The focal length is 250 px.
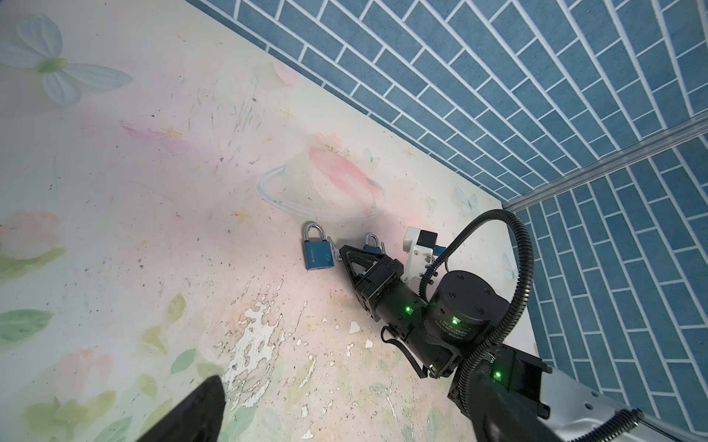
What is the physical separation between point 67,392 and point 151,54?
0.399 m

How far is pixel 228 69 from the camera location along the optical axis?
0.416m

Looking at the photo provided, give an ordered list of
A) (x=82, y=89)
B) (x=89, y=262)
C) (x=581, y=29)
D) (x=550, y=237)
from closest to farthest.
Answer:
(x=89, y=262)
(x=82, y=89)
(x=581, y=29)
(x=550, y=237)

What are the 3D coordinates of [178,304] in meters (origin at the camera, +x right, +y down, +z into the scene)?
(-0.187, 0.065, 0.279)

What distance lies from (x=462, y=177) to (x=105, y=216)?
2.686ft

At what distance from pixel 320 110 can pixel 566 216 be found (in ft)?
2.620

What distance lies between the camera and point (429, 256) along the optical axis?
350mm

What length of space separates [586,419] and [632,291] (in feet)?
2.145

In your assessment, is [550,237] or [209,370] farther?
[550,237]

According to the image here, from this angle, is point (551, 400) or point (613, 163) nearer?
point (551, 400)

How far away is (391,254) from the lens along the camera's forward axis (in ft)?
1.608

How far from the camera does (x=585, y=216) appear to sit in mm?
727

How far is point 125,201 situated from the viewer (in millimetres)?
283

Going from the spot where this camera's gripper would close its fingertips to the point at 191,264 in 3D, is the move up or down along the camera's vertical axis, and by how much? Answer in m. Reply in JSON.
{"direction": "up", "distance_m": 0.026}

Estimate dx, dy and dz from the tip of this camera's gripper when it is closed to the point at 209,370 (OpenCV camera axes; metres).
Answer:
(-0.149, 0.083, 0.182)

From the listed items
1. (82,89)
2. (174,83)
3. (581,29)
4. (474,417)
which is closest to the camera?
(474,417)

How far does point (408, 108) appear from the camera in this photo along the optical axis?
23.00 inches

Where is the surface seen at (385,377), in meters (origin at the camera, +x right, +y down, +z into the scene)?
(0.066, 0.203, 0.395)

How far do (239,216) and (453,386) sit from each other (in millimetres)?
325

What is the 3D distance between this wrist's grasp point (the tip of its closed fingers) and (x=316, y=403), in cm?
27.8

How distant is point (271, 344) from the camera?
1.048 ft

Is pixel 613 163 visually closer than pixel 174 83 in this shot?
No

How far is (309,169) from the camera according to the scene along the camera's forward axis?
0.444 m

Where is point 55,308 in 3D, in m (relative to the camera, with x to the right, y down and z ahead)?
(-0.267, 0.056, 0.228)

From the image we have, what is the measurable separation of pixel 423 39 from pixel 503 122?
0.296 metres

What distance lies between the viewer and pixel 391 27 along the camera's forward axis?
44.3 centimetres

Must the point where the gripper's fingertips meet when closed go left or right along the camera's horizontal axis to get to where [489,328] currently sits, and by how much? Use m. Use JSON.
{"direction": "right", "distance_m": 0.132}
